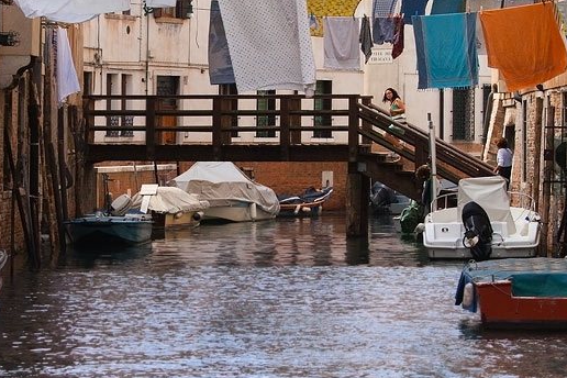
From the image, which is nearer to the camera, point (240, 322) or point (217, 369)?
point (217, 369)

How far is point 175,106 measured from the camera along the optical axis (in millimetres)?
49170

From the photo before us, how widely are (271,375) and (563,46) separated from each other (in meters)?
11.2

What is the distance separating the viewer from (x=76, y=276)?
29.4 metres

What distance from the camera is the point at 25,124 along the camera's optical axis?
35.1 meters

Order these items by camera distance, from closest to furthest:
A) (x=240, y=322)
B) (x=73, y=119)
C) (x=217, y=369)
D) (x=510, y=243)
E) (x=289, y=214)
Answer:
(x=217, y=369) < (x=240, y=322) < (x=510, y=243) < (x=73, y=119) < (x=289, y=214)

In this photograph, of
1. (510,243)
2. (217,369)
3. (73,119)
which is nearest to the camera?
(217,369)

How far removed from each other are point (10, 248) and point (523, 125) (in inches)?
413

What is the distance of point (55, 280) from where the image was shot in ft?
93.3

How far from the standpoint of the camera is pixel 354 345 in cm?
2016

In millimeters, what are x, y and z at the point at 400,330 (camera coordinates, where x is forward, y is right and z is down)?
(21648, 1323, 1600)

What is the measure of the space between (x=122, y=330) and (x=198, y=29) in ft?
97.0

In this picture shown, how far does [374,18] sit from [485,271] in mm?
15404

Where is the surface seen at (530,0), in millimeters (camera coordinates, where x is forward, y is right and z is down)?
(31820, 4103, -3141)

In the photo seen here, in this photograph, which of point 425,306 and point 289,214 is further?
point 289,214

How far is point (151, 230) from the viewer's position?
38431 millimetres

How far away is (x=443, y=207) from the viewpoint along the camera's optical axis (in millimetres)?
35748

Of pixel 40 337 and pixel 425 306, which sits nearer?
pixel 40 337

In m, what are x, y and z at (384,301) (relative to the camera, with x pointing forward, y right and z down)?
(25.26, 1.33, 1.49)

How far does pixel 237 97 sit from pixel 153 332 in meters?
13.5

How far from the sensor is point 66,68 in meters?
35.4

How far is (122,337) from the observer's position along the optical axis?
67.7 ft

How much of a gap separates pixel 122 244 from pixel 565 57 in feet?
39.8
